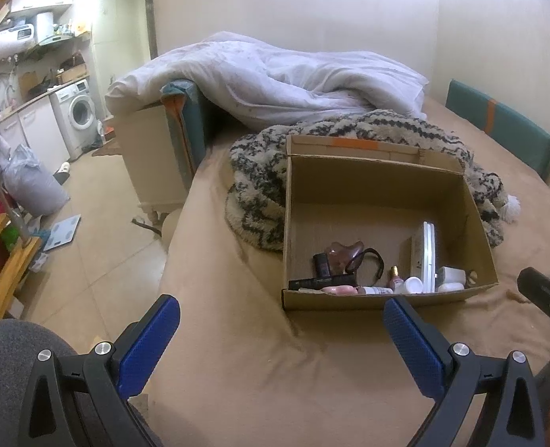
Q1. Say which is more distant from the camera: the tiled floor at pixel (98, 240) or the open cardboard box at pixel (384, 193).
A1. tiled floor

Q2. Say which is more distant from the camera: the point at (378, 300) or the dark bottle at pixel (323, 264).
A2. dark bottle at pixel (323, 264)

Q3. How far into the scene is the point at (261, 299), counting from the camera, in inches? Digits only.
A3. 12.4

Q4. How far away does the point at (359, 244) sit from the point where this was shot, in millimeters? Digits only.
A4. 350

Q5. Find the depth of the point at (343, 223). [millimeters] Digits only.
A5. 385

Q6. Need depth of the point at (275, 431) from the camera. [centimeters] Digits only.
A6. 18.9

